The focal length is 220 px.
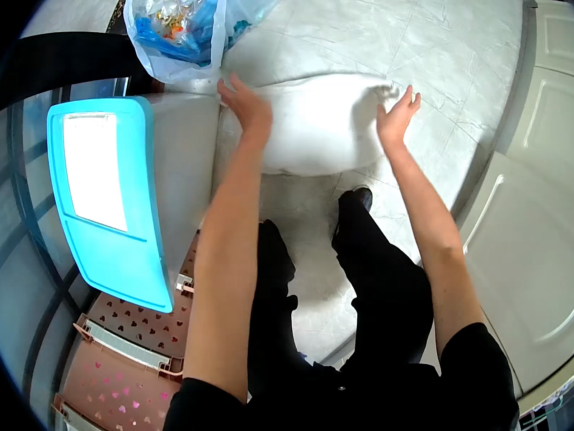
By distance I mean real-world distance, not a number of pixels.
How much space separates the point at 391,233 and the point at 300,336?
817 millimetres

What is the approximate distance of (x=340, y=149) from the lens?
571mm

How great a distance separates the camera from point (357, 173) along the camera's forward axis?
63.7 cm

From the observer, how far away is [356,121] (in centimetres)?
52.6

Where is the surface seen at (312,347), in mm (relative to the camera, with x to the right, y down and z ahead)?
(142, 847, 1222)

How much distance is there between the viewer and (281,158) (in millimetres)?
589

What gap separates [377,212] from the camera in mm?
709

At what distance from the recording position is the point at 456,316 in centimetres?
19.3

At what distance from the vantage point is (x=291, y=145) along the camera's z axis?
56.7 cm

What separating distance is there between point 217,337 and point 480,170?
990 mm

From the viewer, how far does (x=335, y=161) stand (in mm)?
593

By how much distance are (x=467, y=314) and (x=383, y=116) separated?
38.1cm

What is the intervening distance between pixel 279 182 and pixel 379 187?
0.32 meters

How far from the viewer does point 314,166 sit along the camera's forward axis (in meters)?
0.60

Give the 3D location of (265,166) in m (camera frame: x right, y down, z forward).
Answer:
(-0.060, -0.135, 0.601)

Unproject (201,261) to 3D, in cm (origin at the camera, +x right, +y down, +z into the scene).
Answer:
(-10.4, 5.5, 24.7)
